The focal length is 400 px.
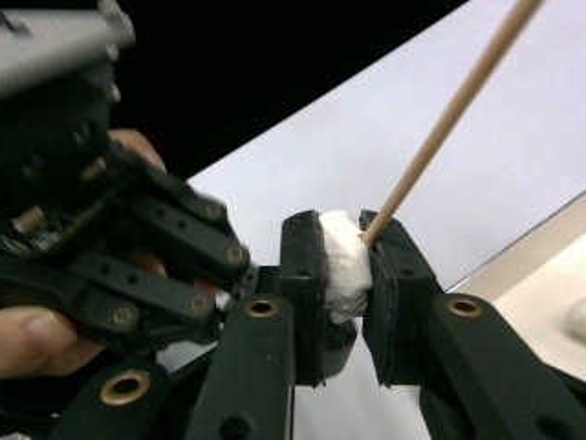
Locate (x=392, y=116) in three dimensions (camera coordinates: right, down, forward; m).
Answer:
(0.093, -0.097, 0.368)

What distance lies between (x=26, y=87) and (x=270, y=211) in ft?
0.817

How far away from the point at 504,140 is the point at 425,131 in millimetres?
67

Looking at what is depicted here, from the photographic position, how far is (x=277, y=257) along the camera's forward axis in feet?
0.964

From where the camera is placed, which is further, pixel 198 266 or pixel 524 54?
pixel 524 54

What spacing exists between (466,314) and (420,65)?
0.417 metres

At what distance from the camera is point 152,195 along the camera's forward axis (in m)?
0.154

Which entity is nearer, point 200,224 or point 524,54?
point 200,224

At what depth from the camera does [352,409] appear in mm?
187

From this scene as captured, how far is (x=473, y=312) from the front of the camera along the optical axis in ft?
0.220

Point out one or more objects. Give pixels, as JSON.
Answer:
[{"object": "skewer", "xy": [455, 105]}]

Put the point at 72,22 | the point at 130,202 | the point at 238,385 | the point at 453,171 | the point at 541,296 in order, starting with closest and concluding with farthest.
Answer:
the point at 238,385 < the point at 72,22 < the point at 130,202 < the point at 541,296 < the point at 453,171

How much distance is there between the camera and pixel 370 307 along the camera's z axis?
89mm

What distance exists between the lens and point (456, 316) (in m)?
0.066

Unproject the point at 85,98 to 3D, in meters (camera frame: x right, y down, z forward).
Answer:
(-0.060, -0.035, 0.115)

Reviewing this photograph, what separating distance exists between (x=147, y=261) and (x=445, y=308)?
12.3cm

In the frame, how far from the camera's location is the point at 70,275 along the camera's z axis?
12.2 centimetres

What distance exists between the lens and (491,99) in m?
0.317
